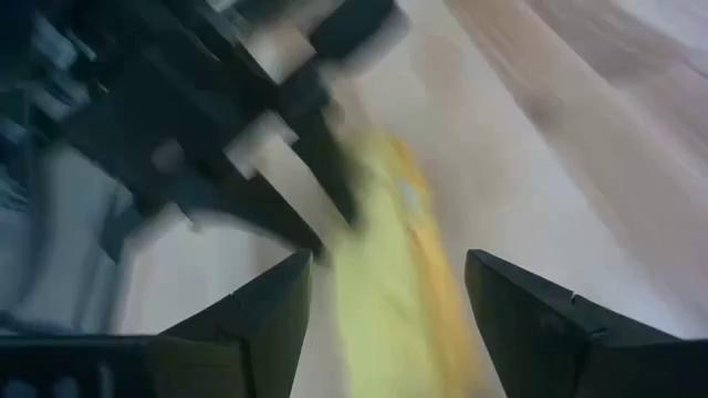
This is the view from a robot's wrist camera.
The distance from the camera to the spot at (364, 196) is 8 in.
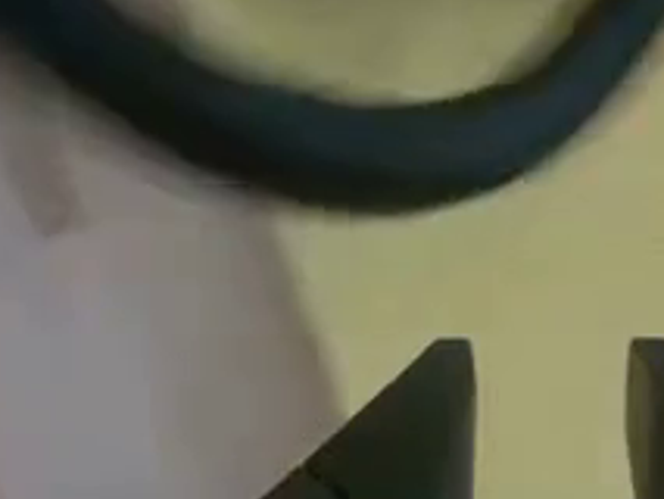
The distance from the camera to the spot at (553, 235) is 7 in.
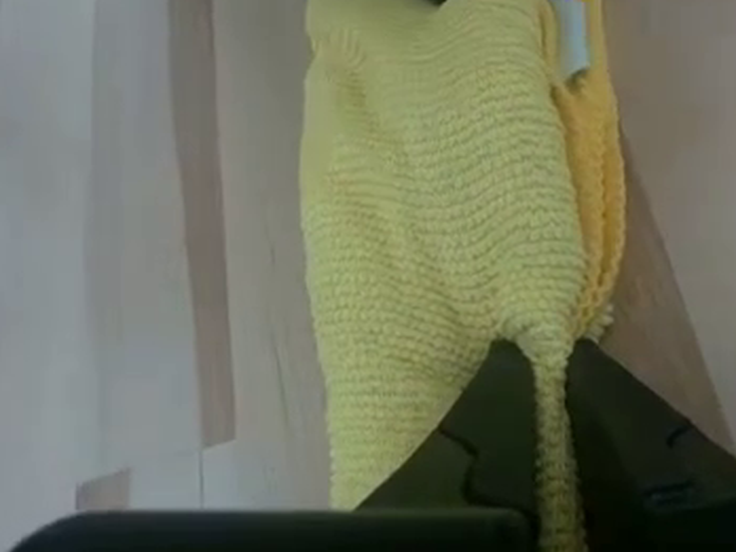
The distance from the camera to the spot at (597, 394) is 3 in.
